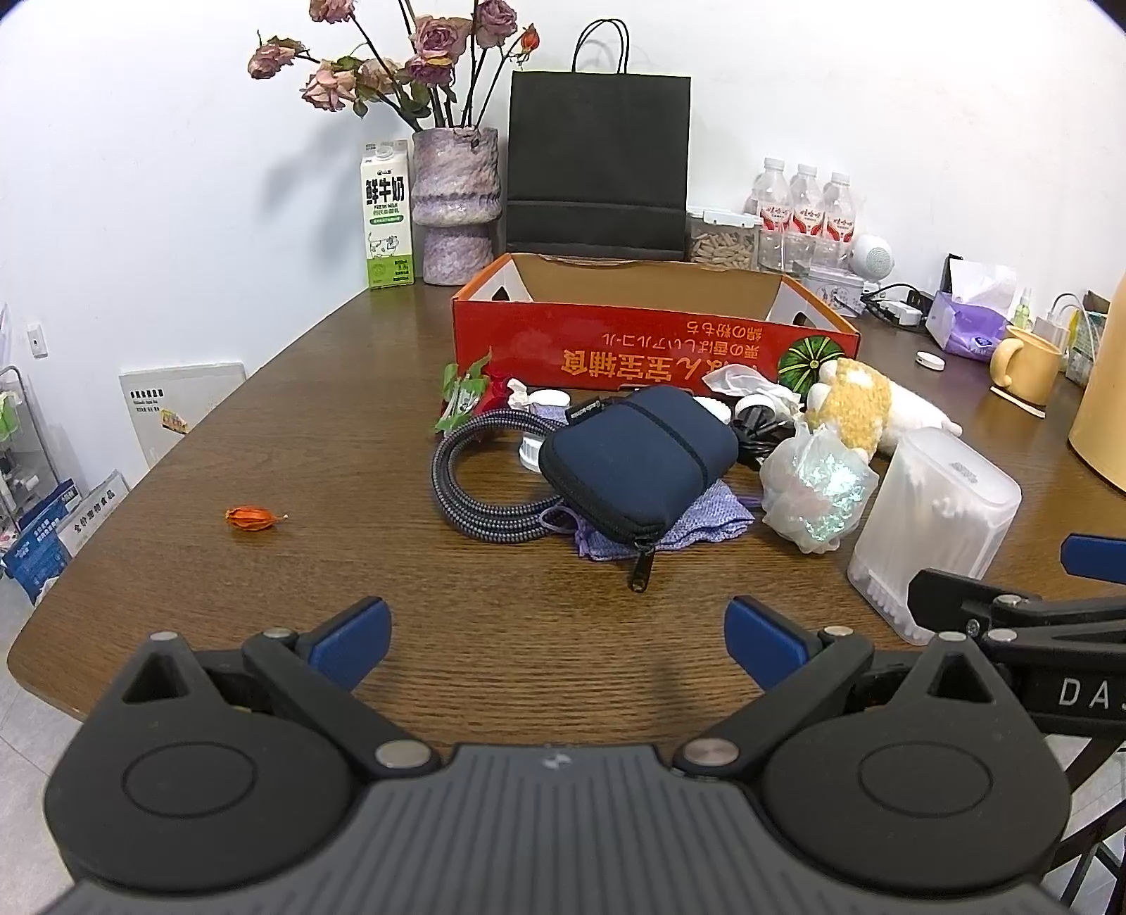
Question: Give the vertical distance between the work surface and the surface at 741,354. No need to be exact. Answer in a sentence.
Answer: It's 4 centimetres up.

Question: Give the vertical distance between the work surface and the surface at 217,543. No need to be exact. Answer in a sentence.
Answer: It's 0 centimetres up.

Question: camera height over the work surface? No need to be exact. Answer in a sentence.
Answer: The camera is at 18 centimetres.

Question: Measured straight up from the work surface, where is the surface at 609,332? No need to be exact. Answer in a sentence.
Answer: Its height is 5 centimetres.

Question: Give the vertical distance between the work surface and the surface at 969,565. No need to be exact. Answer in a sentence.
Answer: Its height is 5 centimetres.

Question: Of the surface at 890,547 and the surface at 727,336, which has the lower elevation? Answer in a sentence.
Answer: The surface at 890,547 is lower.

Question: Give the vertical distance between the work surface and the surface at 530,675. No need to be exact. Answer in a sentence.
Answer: Its height is 0 centimetres.

